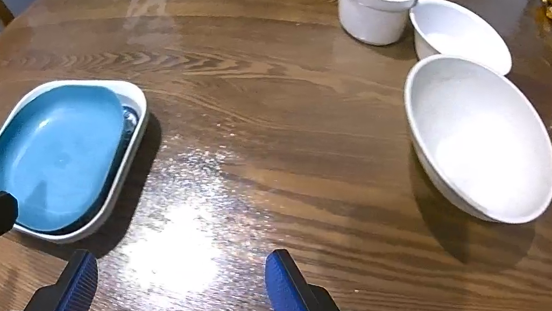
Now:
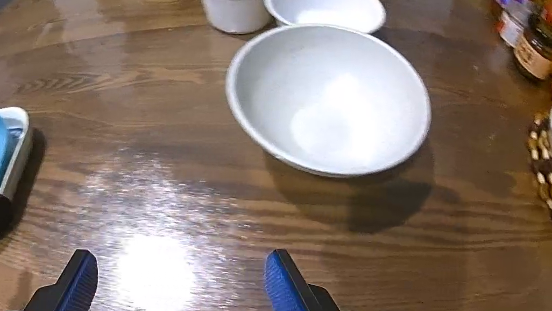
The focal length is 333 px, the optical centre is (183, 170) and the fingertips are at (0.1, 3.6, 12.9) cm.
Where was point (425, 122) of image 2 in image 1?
out of view
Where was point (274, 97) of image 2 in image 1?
[425, 121]
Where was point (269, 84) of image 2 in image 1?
[423, 107]
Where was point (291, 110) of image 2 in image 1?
[435, 138]
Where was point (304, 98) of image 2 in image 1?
[445, 129]
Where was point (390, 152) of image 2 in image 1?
[522, 206]
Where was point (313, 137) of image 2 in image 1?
[454, 170]
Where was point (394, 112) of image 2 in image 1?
[523, 163]
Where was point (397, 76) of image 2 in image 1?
[529, 128]
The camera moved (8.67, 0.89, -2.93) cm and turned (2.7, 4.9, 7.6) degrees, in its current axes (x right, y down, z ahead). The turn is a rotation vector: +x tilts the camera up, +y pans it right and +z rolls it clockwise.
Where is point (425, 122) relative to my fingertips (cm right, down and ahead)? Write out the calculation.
Same point in image 1: out of view, so can't triangulate
Estimated depth ≈ 16.4 cm
Right of the camera ≈ 14.9 cm
Down from the camera ≈ -3.0 cm
Offset = (right, down, depth) - fingertips = (14.9, -3.0, 16.4) - (0.1, 3.6, 12.9) = (14.8, -6.6, 3.5) cm
If I closed now, would that point be between the fingertips? no
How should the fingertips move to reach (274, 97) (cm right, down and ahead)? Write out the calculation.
Same point in image 1: (425, 121)
Lens distortion: too large to triangulate
Estimated depth ≈ 24.2 cm
Right of the camera ≈ 6.9 cm
Down from the camera ≈ -5.5 cm
Offset = (right, down, depth) - fingertips = (6.9, -5.5, 24.2) - (0.1, 3.6, 12.9) = (6.8, -9.1, 11.3) cm
If I closed now, would that point be between the fingertips? no
